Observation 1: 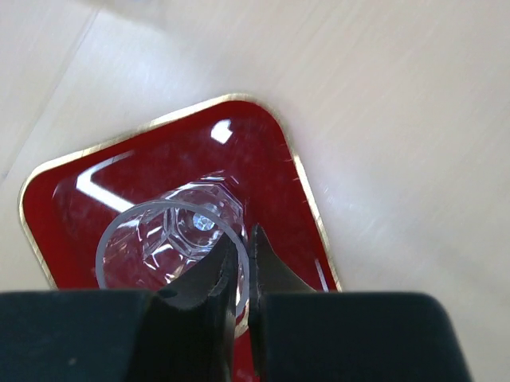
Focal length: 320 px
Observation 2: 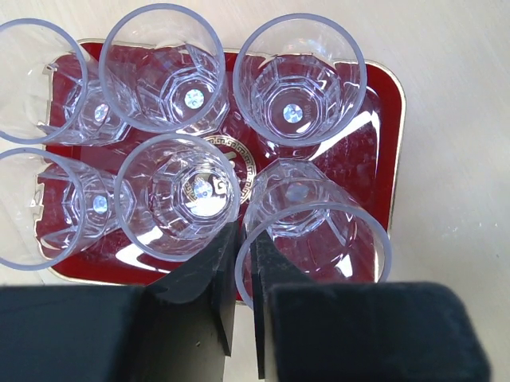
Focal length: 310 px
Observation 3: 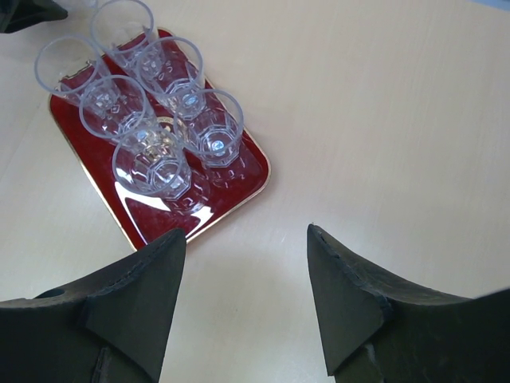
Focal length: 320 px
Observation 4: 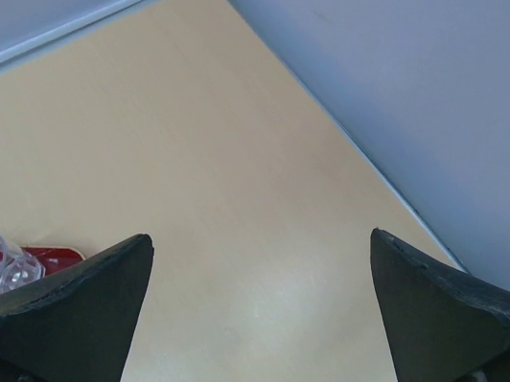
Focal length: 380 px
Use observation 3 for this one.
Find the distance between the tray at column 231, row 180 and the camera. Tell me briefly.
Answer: Somewhere near 34.1 cm.
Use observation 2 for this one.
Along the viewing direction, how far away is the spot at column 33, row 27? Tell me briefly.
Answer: 15.9 cm from the camera.
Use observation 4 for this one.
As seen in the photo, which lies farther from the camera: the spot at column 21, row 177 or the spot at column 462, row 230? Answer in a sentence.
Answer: It's the spot at column 21, row 177.
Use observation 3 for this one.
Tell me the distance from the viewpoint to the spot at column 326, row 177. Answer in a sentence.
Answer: That's 34.1 cm.
